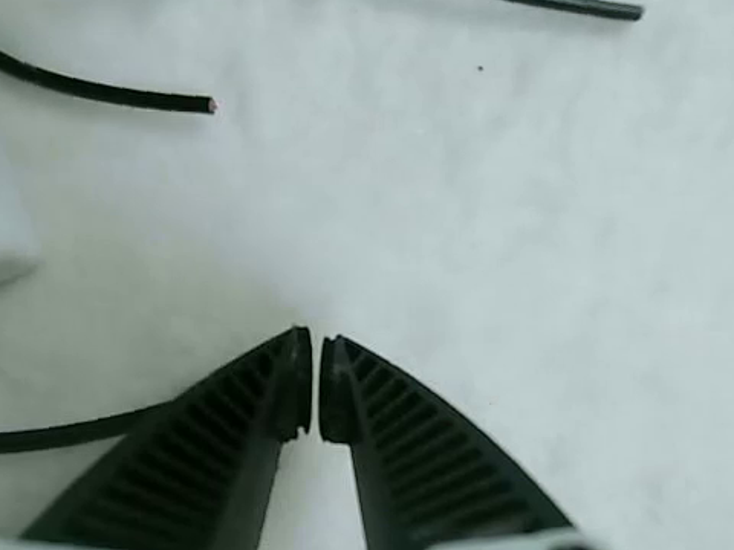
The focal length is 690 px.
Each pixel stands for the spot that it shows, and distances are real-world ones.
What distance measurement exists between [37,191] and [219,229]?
35 mm

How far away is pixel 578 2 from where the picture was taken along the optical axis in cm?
13.7

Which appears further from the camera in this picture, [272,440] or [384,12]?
[384,12]

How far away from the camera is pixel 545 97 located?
138mm

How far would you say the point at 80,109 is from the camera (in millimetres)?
131

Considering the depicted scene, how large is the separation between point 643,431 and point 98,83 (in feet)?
0.412

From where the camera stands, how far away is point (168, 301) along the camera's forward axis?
131 mm

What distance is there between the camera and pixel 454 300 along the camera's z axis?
0.135 meters

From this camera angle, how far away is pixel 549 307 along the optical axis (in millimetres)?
137

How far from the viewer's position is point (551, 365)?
13.6cm

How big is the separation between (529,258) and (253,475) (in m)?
0.069

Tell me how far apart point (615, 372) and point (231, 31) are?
101mm

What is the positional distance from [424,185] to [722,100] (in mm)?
64

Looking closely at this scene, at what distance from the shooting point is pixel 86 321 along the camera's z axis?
130 mm

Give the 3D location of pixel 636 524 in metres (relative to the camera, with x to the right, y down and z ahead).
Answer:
(0.052, 0.049, 0.137)

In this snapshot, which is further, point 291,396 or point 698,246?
point 698,246

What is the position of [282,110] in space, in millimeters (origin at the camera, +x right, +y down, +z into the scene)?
(-17, -32, 134)

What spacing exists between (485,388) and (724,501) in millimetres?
52

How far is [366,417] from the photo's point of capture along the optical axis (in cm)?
10.7

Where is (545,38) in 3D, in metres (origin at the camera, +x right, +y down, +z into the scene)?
(0.036, -0.048, 0.139)

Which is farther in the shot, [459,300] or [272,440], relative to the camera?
[459,300]
